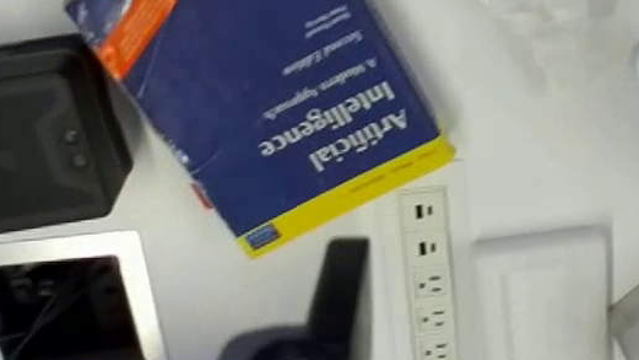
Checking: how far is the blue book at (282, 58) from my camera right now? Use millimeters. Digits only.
664
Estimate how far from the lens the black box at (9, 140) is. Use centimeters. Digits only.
66.3
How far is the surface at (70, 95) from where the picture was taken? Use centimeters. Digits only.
64.9
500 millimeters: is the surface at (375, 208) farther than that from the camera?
yes
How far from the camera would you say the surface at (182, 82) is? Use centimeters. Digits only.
67.2
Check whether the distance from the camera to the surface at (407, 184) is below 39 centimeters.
no
